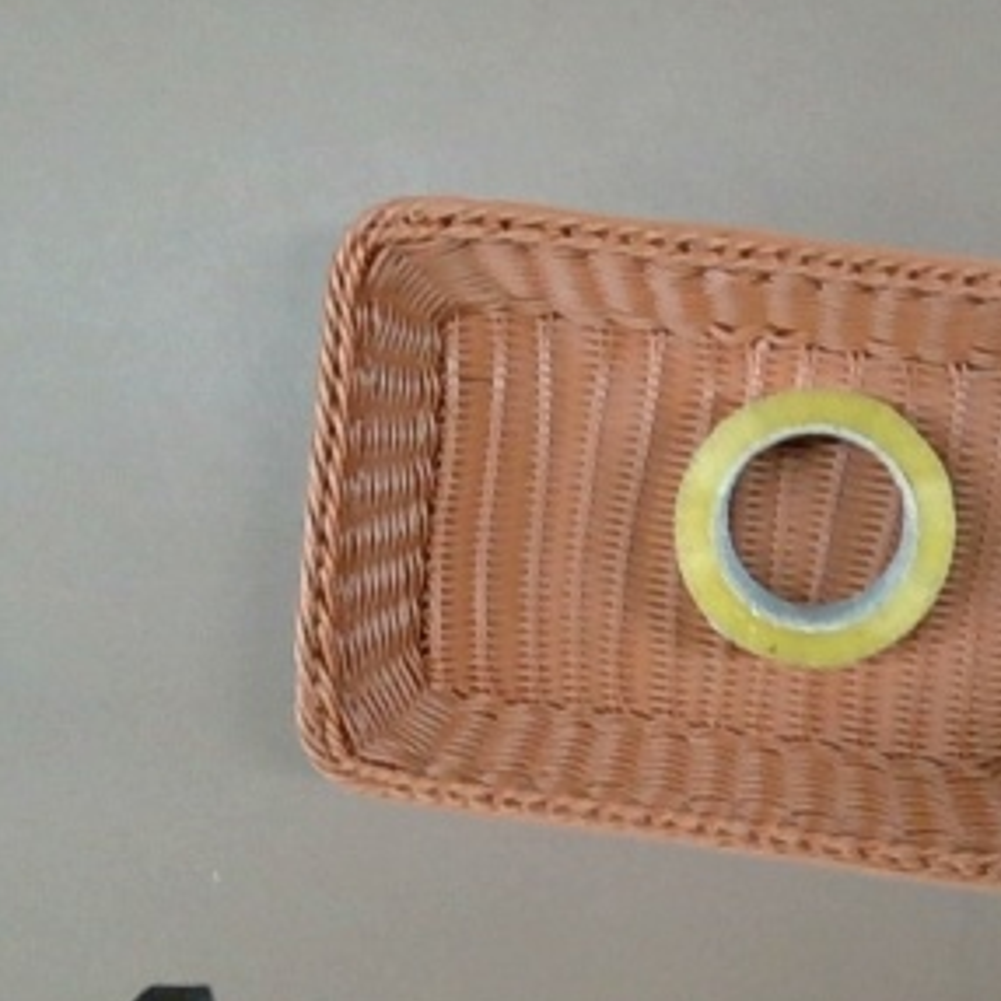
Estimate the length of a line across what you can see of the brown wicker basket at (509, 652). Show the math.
Physical size ≈ 24.2 cm
Opposite edges: (701, 842), (774, 241)
Apparent size = √((774 - 701)² + (842 - 241)²) = 605 px
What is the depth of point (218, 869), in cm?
63.5
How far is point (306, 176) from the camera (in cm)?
59.9
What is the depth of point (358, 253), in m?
0.54
